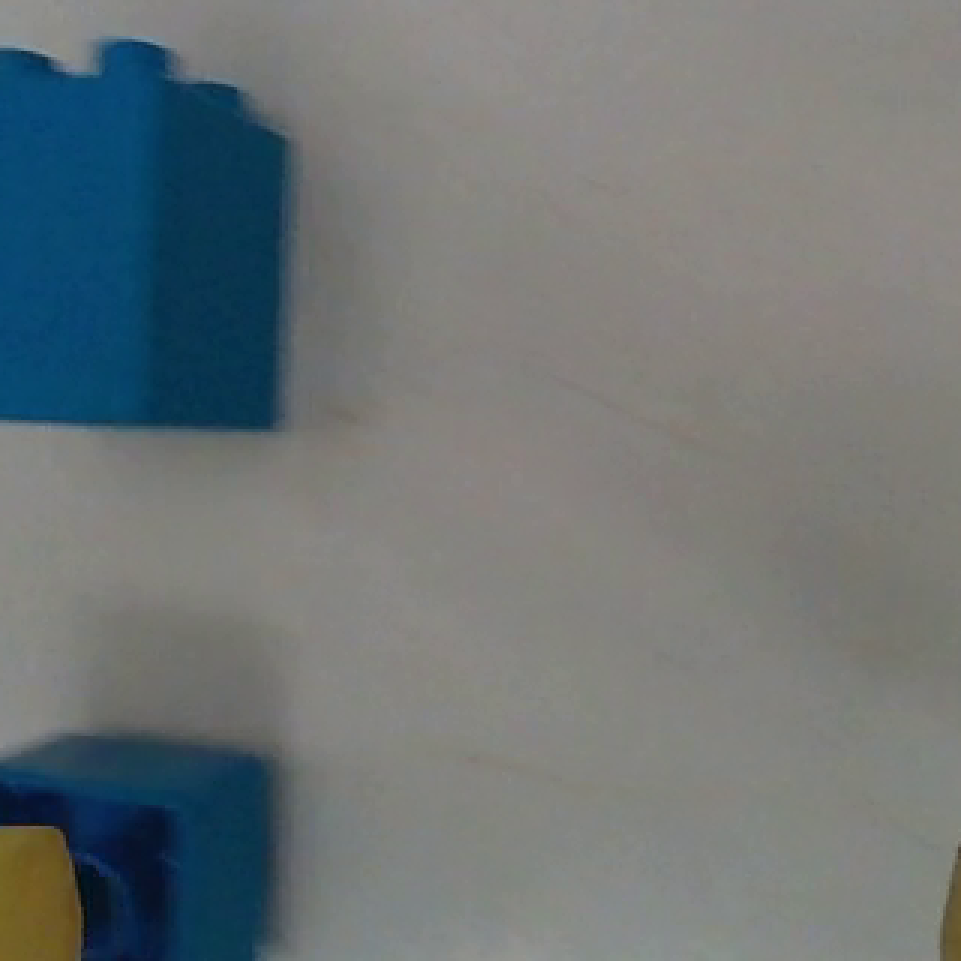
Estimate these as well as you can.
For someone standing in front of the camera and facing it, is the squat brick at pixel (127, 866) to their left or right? Right.
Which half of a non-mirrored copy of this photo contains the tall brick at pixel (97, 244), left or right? Left.
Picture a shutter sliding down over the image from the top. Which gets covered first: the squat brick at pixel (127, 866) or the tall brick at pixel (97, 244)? The tall brick.
